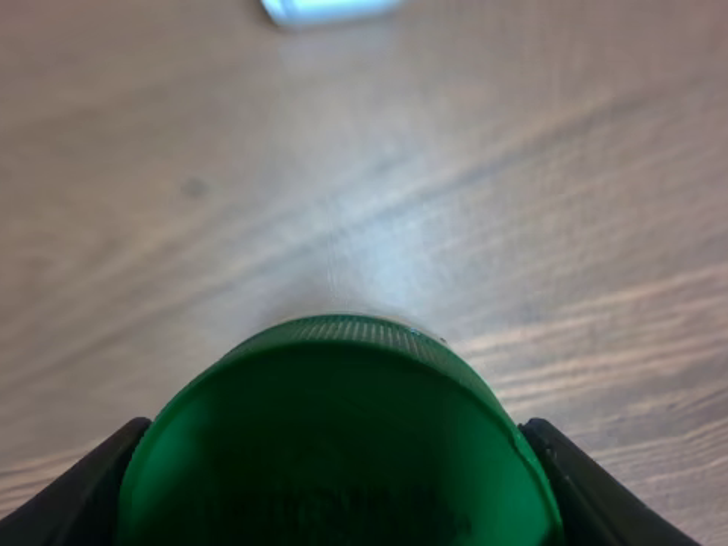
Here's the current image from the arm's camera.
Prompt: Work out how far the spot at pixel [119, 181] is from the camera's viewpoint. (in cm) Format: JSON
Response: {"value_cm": 30.7}

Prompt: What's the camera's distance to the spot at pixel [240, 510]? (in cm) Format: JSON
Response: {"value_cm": 6.4}

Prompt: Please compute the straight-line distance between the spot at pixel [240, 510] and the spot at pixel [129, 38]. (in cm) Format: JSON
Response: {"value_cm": 34.3}

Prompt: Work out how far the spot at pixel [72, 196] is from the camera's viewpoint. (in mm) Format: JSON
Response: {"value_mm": 305}

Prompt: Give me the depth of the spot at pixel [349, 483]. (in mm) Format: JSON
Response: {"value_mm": 64}

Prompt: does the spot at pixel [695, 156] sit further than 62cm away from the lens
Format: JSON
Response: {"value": false}

